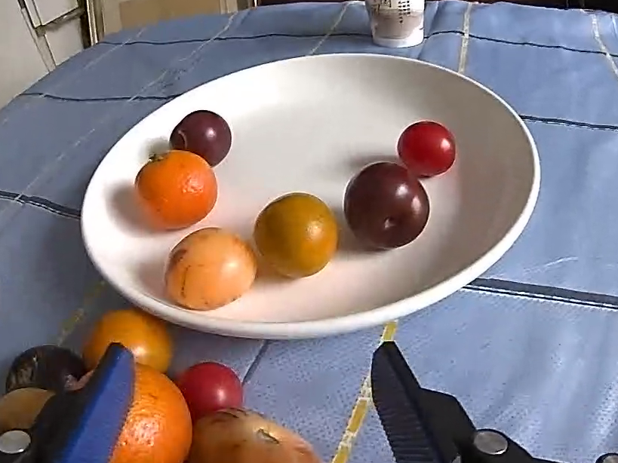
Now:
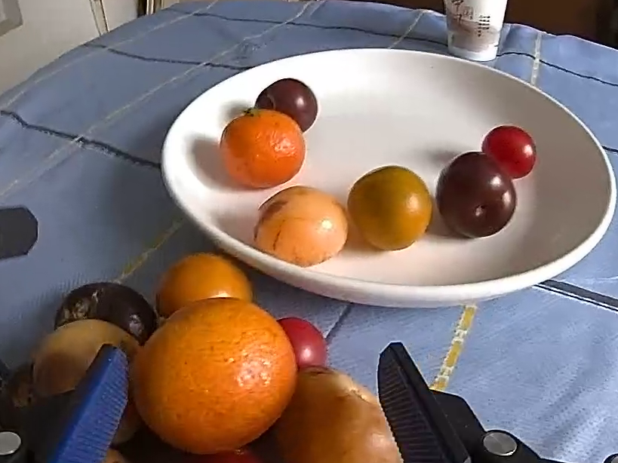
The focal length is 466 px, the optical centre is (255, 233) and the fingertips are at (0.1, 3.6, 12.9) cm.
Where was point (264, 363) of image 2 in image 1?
[146, 425]
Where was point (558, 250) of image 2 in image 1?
[481, 248]
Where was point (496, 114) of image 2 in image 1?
[416, 107]
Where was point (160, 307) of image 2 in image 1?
[87, 363]
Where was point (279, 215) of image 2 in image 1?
[182, 263]
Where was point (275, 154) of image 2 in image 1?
[184, 196]
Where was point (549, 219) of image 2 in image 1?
[473, 214]
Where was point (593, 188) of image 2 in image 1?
[517, 172]
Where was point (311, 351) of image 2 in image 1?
[225, 394]
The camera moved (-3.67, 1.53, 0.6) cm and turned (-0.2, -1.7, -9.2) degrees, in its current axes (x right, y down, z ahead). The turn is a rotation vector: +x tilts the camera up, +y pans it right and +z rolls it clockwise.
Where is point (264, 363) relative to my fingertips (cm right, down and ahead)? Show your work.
Match in image 1: (146, 425)
Lens distortion: too large to triangulate
Depth: about 11.8 cm
Right of the camera = (x - centre x) * depth / focal length = (264 - 255) * 11.8 / 466 = 0.2 cm
Down from the camera = (y - centre y) * depth / focal length = (363 - 233) * 11.8 / 466 = 3.3 cm
Offset = (right, down, depth) - fingertips = (0.2, 3.3, 11.8) - (0.1, 3.6, 12.9) = (0.1, -0.3, -1.1) cm
Would closing now pinch that exact spot? yes
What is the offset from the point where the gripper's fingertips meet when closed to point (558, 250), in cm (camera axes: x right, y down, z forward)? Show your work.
Match in image 1: (481, 248)
Lens distortion: too large to triangulate
Depth: about 17.1 cm
Right of the camera: about 13.1 cm
Down from the camera: about 0.7 cm
Offset = (right, down, depth) - fingertips = (13.1, 0.7, 17.1) - (0.1, 3.6, 12.9) = (13.0, -2.9, 4.2) cm
Would closing now pinch that exact spot? no
